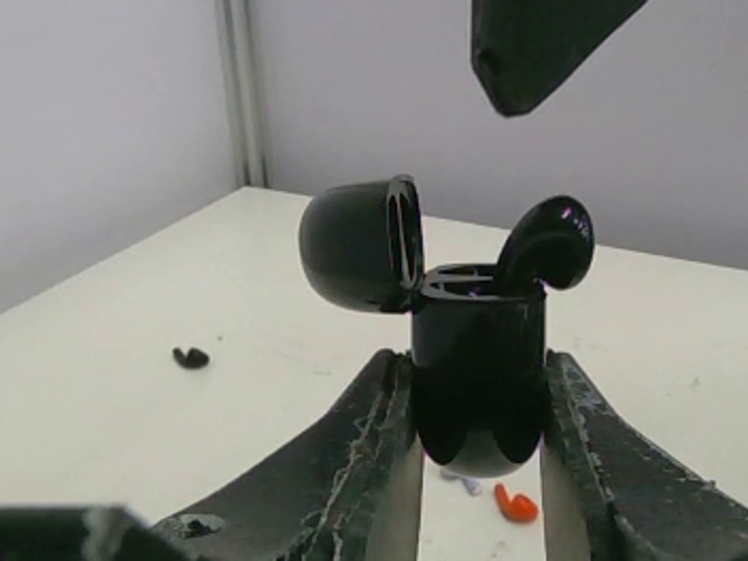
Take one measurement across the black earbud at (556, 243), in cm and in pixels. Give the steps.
Physical span: about 1.4 cm
Edge pixels: (503, 248), (594, 240)
Span in the image = sqrt((594 - 503)^2 + (248 - 240)^2) = 91 px
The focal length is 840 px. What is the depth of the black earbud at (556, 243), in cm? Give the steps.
Distance from the camera = focal length * physical span / span in the image = 840 * 1.4 / 91 = 12.9 cm
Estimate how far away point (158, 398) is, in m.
0.562
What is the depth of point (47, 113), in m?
0.697
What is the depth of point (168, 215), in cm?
85.1
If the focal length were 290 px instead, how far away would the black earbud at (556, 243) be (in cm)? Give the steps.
Distance from the camera = focal length * physical span / span in the image = 290 * 1.4 / 91 = 4.5 cm
